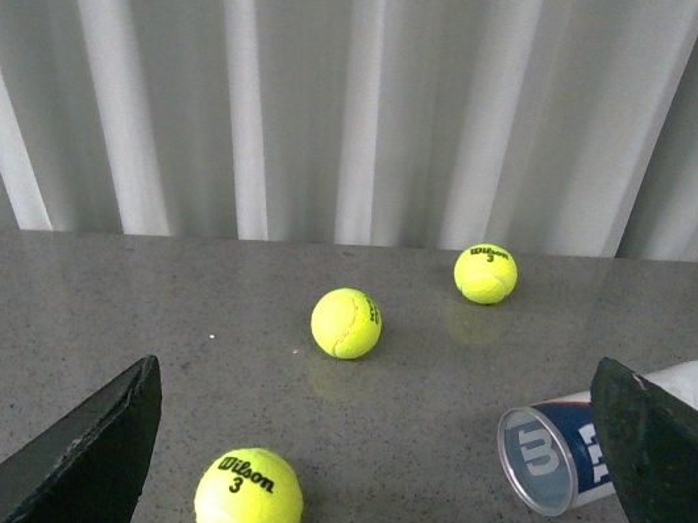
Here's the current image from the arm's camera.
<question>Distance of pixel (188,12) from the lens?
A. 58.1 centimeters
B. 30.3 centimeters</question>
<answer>A</answer>
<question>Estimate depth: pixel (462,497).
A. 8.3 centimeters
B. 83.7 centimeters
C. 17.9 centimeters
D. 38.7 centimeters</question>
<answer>D</answer>
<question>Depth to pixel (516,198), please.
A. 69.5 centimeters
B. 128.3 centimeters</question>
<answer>A</answer>
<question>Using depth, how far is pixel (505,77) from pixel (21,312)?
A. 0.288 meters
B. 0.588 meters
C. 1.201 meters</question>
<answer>B</answer>
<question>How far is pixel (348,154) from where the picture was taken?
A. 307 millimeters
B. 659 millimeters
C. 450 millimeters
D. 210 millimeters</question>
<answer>B</answer>
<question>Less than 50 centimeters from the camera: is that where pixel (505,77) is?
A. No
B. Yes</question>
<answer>A</answer>
